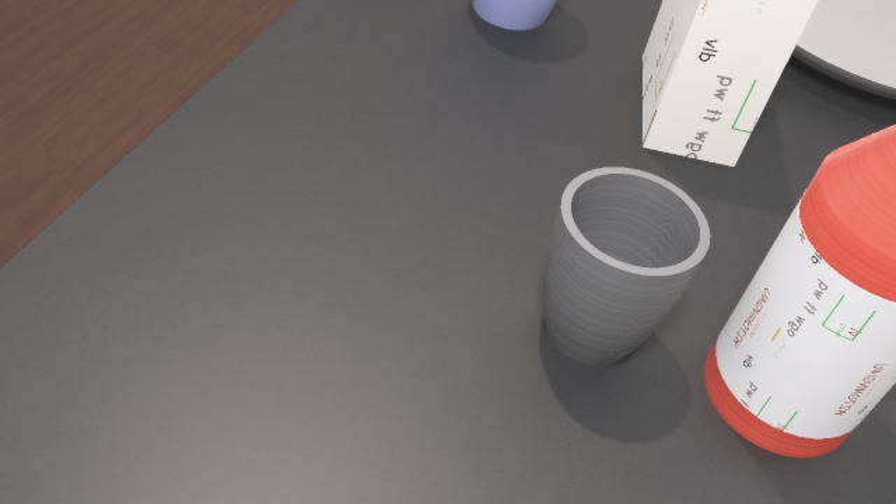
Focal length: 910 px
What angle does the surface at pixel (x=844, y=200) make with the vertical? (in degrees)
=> 31
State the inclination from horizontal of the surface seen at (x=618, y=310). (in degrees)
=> 86
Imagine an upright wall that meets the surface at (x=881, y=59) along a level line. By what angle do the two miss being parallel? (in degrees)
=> 90
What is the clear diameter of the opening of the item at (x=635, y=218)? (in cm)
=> 5.2
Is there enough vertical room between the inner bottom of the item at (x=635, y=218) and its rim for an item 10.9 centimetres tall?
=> Nope.
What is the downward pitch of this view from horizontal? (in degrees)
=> 46
